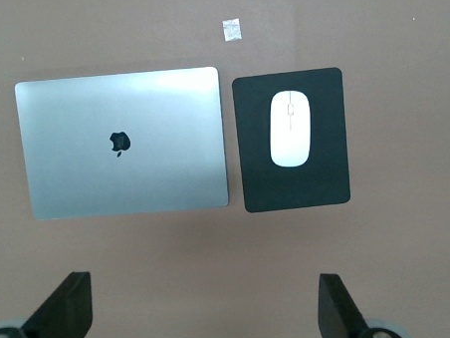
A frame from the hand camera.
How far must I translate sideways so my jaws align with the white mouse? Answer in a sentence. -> The sideways correction needed to align the end effector with the white mouse is 0.100 m to the right.
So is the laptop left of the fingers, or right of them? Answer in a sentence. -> In the photo, the laptop is found to the left of the gripper.
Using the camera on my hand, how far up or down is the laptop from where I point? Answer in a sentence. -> In the gripper's own frame, the laptop's up/down displacement from the approach line is 0.017 m up.
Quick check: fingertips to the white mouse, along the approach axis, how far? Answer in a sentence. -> Along where the gripper points, the separation between its tips and the white mouse is 0.421 m.
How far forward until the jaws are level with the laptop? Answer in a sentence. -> Moving straight along its axis, the tool tip reaches the level of the laptop after 0.415 m.
